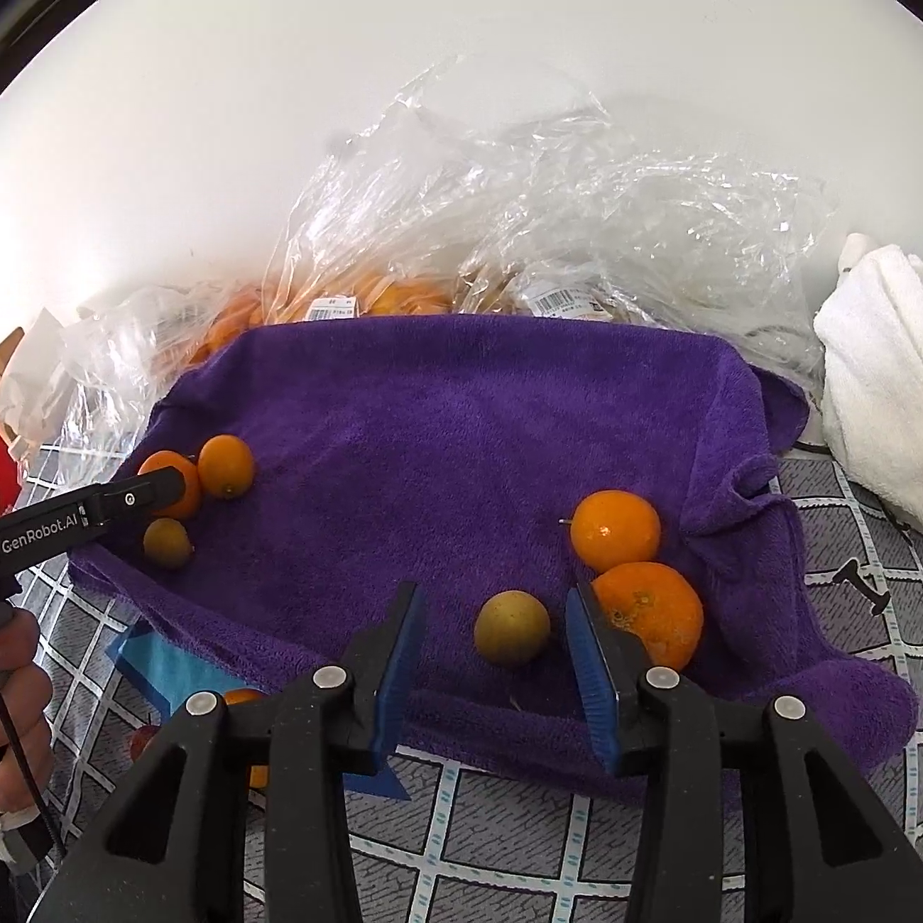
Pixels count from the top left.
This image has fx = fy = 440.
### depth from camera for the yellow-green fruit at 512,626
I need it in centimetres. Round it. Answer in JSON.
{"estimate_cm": 13}

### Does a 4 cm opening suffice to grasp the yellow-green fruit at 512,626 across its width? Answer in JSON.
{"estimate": true}

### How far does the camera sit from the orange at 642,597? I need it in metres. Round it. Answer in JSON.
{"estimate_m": 0.12}

